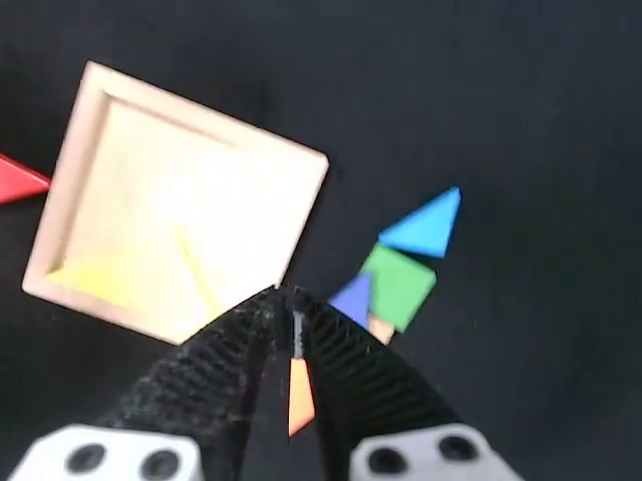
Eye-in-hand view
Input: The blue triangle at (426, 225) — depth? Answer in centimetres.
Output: Roughly 24.0 cm.
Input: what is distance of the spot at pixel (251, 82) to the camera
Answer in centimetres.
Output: It's about 23.1 cm away.
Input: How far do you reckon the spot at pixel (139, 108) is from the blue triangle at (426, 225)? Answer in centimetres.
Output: The distance is about 15.7 cm.
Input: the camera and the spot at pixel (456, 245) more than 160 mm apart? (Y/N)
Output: Y
